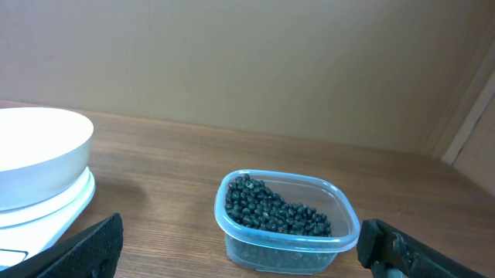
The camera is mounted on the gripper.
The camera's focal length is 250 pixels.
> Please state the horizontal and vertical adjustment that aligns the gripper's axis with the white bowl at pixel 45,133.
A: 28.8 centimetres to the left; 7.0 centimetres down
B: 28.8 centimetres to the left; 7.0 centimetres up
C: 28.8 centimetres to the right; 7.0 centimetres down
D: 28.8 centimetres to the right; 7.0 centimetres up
A
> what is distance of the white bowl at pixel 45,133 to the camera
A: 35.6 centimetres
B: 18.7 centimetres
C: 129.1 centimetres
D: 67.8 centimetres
A
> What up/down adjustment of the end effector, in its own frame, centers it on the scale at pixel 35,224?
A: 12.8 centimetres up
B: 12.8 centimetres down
B
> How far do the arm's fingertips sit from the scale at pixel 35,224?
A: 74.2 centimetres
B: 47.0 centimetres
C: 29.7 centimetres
C
